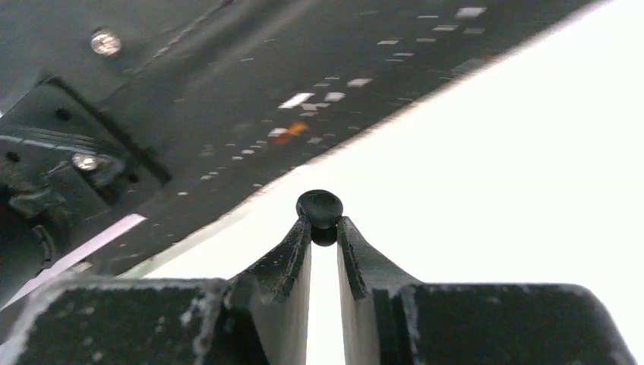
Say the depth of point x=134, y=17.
approximately 0.134 metres

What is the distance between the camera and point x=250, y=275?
approximately 0.079 metres

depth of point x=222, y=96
approximately 0.154 metres

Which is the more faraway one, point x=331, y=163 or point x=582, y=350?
point x=331, y=163

